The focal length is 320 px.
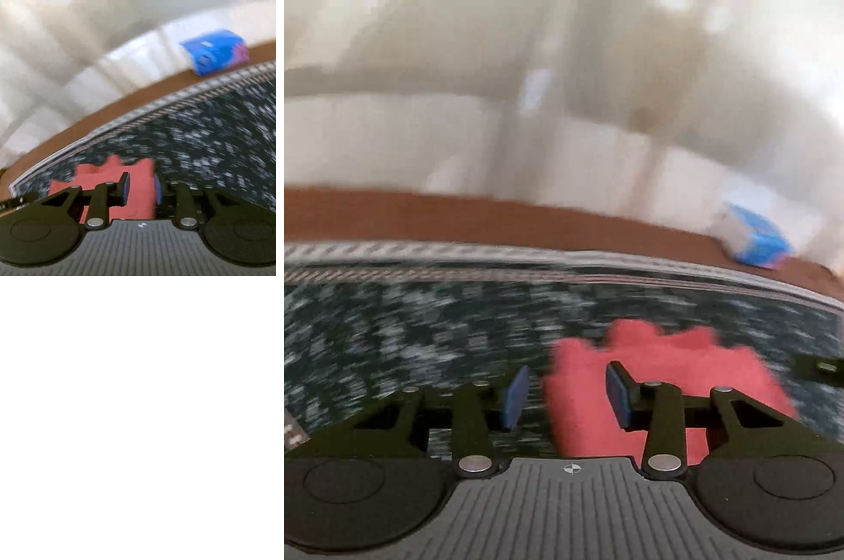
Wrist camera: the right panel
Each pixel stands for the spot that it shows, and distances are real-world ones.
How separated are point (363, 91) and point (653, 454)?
14.30 inches

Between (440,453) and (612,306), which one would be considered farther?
(612,306)

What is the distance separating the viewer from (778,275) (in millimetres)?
473

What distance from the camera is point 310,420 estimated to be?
137 millimetres

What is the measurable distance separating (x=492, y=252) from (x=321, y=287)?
155 mm

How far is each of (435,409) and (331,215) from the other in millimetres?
281

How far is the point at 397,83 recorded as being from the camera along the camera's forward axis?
0.244 meters

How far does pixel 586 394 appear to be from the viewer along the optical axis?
0.205 metres

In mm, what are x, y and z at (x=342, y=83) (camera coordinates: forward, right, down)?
(221, -222, -200)

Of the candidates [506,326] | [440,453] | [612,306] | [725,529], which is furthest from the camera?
[612,306]

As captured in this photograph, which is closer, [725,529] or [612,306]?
[725,529]

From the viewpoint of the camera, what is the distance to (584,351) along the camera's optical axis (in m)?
0.239

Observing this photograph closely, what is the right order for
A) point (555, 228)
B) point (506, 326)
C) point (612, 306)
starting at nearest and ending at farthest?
1. point (506, 326)
2. point (612, 306)
3. point (555, 228)

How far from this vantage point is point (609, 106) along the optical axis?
319 mm

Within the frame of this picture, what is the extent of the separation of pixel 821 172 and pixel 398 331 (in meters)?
0.691

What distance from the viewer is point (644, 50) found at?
27.4cm

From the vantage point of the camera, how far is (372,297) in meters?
0.212

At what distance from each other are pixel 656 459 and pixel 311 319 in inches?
9.35

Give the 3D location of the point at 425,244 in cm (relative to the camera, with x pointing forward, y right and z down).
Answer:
(26.7, -12.3, -3.2)

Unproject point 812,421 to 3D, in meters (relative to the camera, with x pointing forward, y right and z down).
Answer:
(0.265, 0.291, 0.162)

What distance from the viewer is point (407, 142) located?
0.959 feet

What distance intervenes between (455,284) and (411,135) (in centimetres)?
17.8

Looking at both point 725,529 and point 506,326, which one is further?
point 506,326
